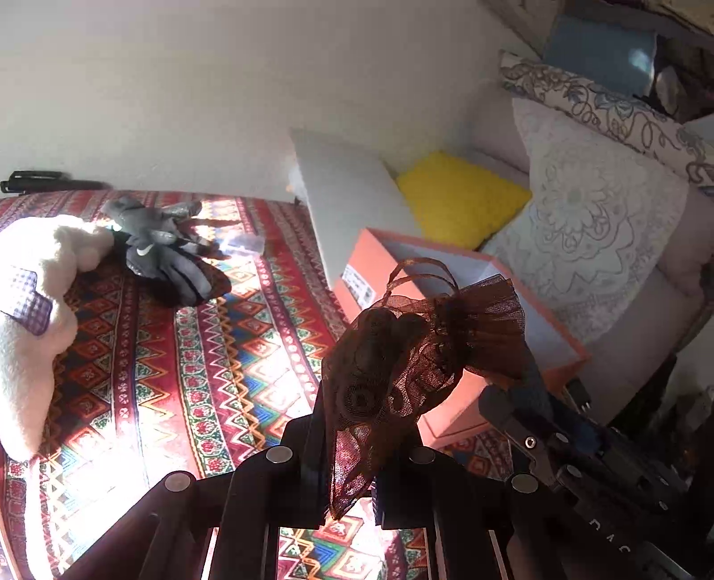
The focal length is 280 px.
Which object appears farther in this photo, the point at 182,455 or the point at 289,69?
the point at 289,69

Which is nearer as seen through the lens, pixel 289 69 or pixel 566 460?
pixel 566 460

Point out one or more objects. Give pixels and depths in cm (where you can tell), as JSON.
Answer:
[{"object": "red patterned cloth", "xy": [201, 357], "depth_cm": 30.2}, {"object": "brown mesh pouch", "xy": [397, 362]}, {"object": "orange box", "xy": [375, 254], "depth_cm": 42.5}, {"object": "white plush toy", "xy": [36, 312]}, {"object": "black pen", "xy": [36, 181]}]

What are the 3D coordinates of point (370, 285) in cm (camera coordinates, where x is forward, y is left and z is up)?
(43.1, -2.5, 1.5)

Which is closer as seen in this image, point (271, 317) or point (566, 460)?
point (566, 460)

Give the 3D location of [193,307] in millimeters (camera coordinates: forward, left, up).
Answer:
(359, 212, -15)

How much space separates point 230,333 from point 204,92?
658 millimetres

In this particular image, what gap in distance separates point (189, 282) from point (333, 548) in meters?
0.359

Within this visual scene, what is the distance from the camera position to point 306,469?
0.070 metres

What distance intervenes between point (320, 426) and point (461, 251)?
550 mm

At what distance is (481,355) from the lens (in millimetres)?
84

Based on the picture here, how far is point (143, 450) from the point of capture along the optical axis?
7.50 inches

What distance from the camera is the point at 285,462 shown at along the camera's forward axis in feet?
0.232

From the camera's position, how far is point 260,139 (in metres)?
0.725

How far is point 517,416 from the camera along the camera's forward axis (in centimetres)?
10.3

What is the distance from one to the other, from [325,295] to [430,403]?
424mm

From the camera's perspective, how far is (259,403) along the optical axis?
0.943 feet

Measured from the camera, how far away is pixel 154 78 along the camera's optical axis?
486mm
